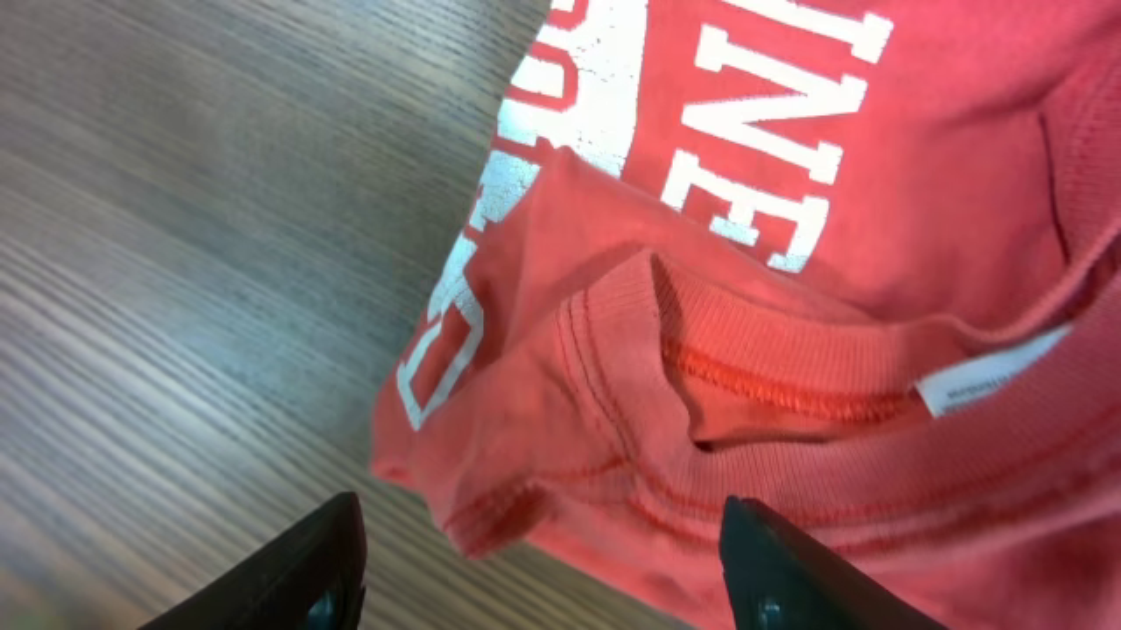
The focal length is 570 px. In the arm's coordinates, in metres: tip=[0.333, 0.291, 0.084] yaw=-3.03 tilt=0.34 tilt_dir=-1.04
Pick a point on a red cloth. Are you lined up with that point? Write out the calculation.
Red cloth: at (655, 366)
Where the gripper would land: (572, 463)
Gap right in the image ≈ 0.016 m
Gap up in the image ≈ 0.020 m
Image right, in the arm's axes = (cos(yaw), sin(yaw)) = (cos(-3.03), sin(-3.03)) = (-0.994, -0.111)
Image up, in the arm's axes = (-sin(yaw), cos(yaw)) = (0.111, -0.994)
Move = gap right × image right + gap up × image up = 0.016 × (-0.994, -0.111) + 0.020 × (0.111, -0.994) = (-0.014, -0.022) m
Target = tip + move = (0.333, 0.291) + (-0.014, -0.022) = (0.319, 0.269) m
Length of the move = √((-0.014)² + (-0.022)²) = 0.026 m
Lined up (within 0.02 m)? 0.026 ≥ 0.02, so no
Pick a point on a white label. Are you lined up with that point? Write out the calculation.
White label: at (967, 382)
Where the gripper would land: (572, 463)
Gap right in the image ≈ 0.085 m
Gap up in the image ≈ 0.017 m
Image right, in the arm's axes = (cos(yaw), sin(yaw)) = (cos(-3.03), sin(-3.03)) = (-0.994, -0.111)
Image up, in the arm's axes = (-sin(yaw), cos(yaw)) = (0.111, -0.994)
Move = gap right × image right + gap up × image up = 0.085 × (-0.994, -0.111) + 0.017 × (0.111, -0.994) = (-0.083, -0.026) m
Target = tip + move = (0.333, 0.291) + (-0.083, -0.026) = (0.250, 0.265) m
Length of the move = √((-0.083)² + (-0.026)²) = 0.087 m
Lined up (within 0.02 m)? 0.087 ≥ 0.02, so no
